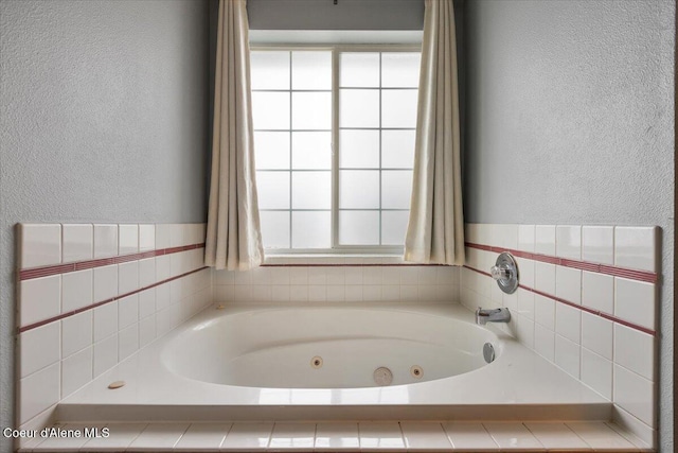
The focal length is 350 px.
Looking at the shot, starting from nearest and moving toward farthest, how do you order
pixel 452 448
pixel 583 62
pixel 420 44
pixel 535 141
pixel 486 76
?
pixel 452 448, pixel 583 62, pixel 535 141, pixel 486 76, pixel 420 44

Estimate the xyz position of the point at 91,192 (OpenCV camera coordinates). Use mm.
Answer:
(-763, -105, 1083)

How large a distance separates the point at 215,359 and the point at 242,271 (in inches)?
21.0

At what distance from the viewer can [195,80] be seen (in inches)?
75.0

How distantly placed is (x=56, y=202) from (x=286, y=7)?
5.67 ft

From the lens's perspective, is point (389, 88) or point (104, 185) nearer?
point (104, 185)

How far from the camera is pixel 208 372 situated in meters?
1.57

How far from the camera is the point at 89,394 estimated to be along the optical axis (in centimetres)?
98

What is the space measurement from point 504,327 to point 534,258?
0.40 m

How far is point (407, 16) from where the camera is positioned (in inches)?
82.4

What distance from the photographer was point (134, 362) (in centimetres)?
122

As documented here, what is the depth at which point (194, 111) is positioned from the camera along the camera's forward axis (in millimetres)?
1897

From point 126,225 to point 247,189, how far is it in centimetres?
76

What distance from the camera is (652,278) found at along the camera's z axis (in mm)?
827

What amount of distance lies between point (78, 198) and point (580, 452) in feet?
4.78

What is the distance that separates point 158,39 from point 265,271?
126 centimetres

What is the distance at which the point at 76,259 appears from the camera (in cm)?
100

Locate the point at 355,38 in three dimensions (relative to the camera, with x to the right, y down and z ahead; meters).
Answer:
(0.10, -1.17, 2.19)

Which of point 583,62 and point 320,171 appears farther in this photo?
point 320,171

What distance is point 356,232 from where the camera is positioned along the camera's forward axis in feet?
7.51

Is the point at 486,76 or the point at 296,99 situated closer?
the point at 486,76

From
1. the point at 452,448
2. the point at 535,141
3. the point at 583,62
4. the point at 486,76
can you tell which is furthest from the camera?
the point at 486,76

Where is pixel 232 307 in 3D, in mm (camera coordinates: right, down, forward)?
(-610, 461, 2012)
